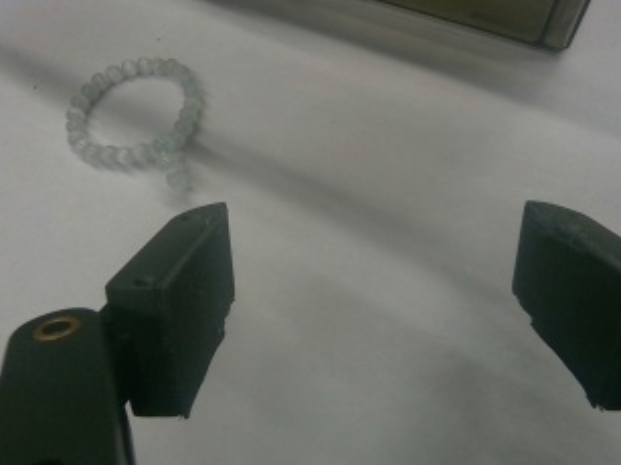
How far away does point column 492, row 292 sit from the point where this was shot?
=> 0.116 m or so.
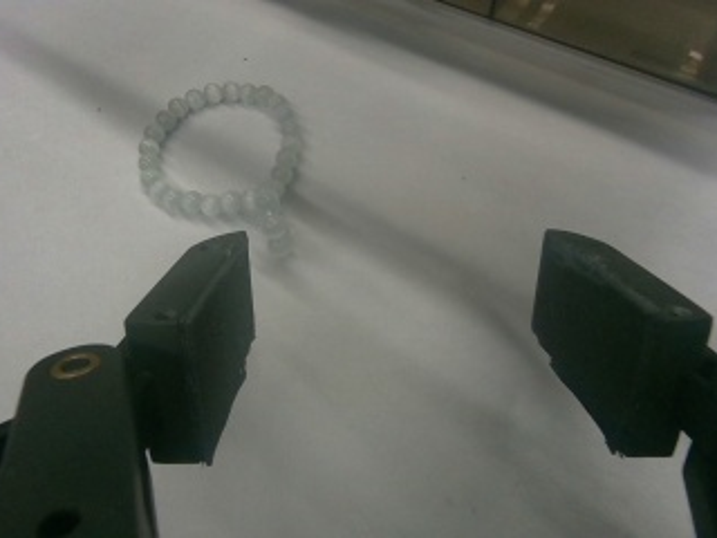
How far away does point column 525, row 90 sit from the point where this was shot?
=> 0.147 m or so.
